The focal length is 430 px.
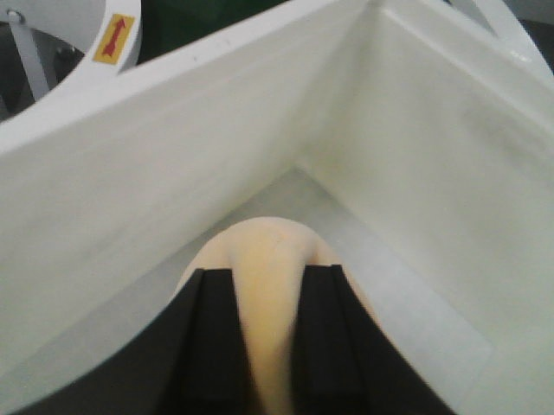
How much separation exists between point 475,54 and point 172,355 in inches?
11.15

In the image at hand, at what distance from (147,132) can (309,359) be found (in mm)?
180

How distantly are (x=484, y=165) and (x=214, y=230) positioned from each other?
0.23m

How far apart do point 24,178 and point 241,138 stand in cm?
15.8

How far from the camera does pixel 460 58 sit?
0.947 ft

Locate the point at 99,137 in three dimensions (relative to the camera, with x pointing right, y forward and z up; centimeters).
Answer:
(-7.9, 20.7, 2.5)

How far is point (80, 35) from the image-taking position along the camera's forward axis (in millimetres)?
726

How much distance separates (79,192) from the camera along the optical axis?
0.735 feet

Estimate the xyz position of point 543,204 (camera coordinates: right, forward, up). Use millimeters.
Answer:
(190, 296, -11)

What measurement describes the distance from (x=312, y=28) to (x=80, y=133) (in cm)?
16.4

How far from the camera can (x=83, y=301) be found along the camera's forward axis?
32.1cm

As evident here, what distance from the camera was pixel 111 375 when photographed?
68mm

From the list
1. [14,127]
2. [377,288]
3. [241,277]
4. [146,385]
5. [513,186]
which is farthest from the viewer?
[377,288]

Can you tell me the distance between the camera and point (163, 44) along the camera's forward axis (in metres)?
0.54

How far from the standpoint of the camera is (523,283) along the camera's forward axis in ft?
1.11

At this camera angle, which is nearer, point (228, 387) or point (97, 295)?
point (228, 387)

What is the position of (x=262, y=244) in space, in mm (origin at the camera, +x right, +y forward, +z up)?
(-1, 115, -15)

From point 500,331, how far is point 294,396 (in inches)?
14.28

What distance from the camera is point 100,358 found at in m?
0.33

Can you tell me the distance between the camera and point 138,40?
0.49 m

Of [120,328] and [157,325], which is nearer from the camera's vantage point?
[157,325]

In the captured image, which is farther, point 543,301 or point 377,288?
point 377,288

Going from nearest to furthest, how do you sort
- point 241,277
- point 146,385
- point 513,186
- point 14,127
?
point 146,385, point 241,277, point 14,127, point 513,186
